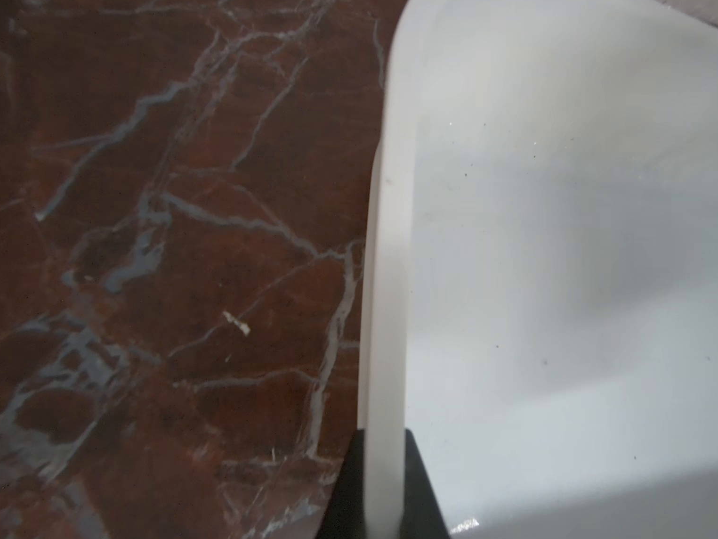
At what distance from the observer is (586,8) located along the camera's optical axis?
0.309 ft

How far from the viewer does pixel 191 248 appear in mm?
126

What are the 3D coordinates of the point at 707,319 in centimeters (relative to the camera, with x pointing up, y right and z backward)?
(-2.9, 21.6, -17.9)

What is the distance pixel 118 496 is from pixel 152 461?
1.3 centimetres

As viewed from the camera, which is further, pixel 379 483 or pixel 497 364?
pixel 497 364

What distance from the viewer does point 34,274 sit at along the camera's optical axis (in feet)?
0.374

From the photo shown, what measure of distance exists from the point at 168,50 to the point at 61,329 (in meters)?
0.104

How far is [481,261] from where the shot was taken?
0.147 metres

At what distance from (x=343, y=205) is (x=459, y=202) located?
0.055m

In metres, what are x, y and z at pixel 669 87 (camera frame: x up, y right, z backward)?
(0.073, 0.134, -0.125)

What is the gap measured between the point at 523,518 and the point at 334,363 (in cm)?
11.0

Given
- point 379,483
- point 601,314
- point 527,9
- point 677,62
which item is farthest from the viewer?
point 601,314

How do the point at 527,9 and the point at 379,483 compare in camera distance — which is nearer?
the point at 379,483

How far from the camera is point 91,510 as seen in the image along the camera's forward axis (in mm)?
112

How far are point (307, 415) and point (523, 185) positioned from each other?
143 mm

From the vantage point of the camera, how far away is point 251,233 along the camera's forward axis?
13.2cm

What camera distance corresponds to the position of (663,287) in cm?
17.2

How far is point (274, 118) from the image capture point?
138mm

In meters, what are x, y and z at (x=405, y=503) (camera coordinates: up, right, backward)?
(-0.046, 0.010, -0.066)

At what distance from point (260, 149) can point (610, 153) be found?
0.588 ft

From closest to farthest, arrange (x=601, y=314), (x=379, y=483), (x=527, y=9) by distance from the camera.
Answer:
(x=379, y=483), (x=527, y=9), (x=601, y=314)

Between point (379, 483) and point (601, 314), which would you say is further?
point (601, 314)

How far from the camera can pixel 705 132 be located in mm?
148
